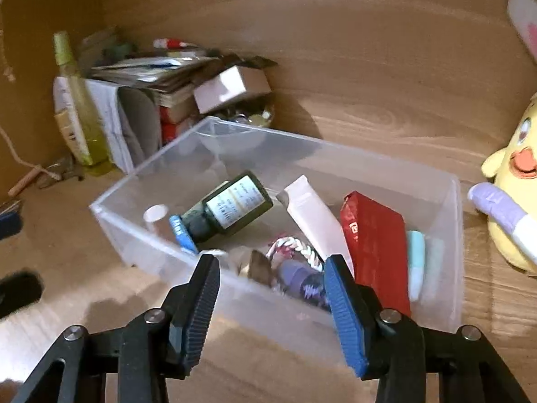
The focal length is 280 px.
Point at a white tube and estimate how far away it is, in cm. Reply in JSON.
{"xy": [311, 214], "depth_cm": 23.9}
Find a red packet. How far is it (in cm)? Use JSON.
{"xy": [374, 231], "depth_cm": 20.8}
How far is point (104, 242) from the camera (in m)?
0.266
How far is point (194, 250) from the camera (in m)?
0.225
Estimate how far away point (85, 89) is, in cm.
30.0
